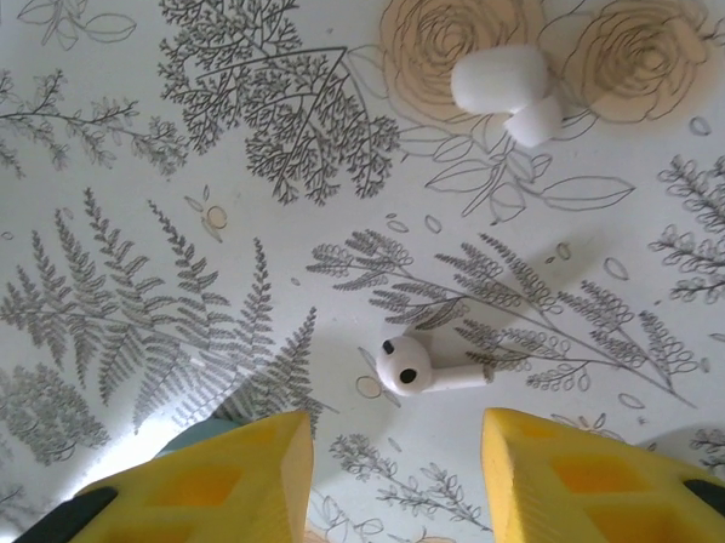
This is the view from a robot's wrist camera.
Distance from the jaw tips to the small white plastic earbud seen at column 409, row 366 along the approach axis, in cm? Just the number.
4.0
